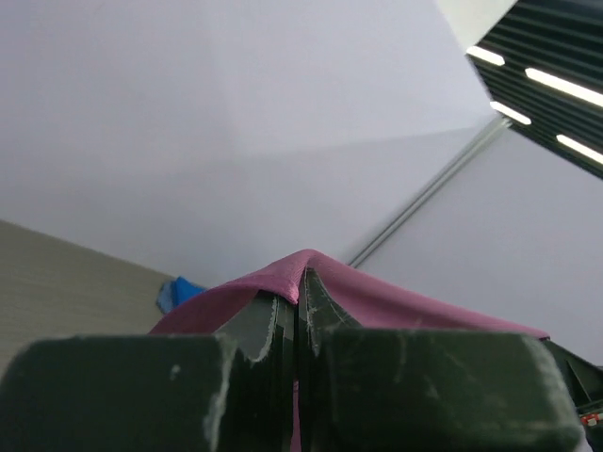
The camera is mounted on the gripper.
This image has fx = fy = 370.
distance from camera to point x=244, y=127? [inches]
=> 32.6
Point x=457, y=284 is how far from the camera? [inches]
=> 40.2
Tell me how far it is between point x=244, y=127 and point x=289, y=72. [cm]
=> 15.3
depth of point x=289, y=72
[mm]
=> 793
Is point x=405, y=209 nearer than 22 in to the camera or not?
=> nope
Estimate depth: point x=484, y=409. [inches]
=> 1.2
